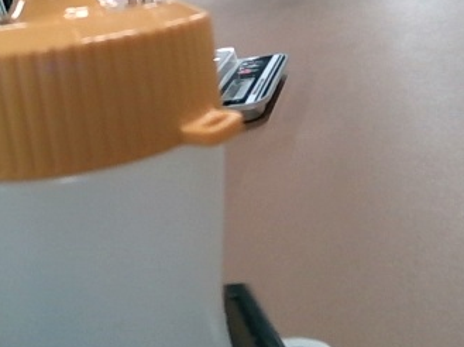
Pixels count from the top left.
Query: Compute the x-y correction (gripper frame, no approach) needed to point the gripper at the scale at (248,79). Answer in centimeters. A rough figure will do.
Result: right: 8 cm and up: 5 cm
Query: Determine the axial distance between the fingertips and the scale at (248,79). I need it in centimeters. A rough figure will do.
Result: around 36 cm
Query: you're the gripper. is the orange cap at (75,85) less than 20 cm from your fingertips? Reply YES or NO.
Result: YES
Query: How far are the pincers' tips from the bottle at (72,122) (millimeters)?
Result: around 102 mm
